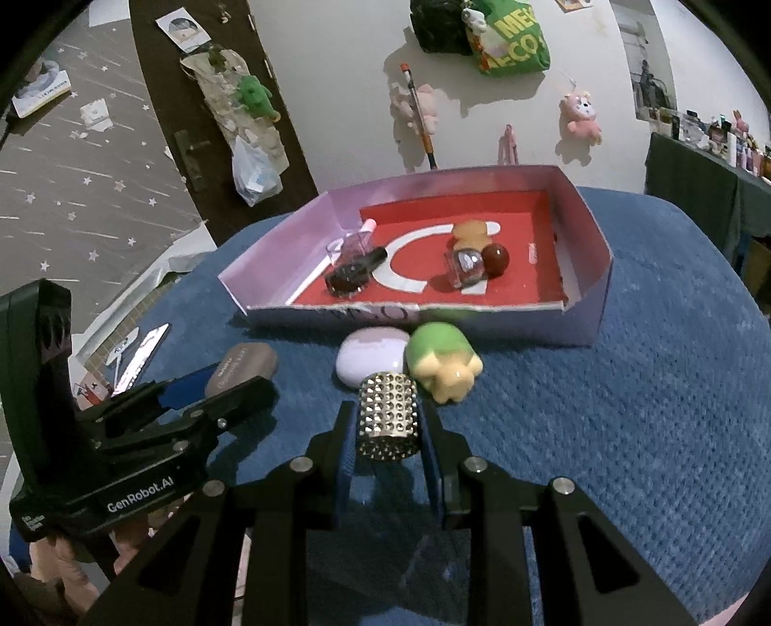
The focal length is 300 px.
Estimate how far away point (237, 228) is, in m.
1.002
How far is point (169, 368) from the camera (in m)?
0.299
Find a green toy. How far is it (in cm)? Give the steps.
Position in the image: (443, 361)
Edges: (415, 330), (470, 389)
Apparent span = √((470 - 415)² + (389 - 330)²) = 81 px
Actual span ≈ 4.7 cm
Depth = focal length × actual span / apparent span = 300 × 4.7 / 81 = 17.4 cm
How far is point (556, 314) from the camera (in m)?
0.150
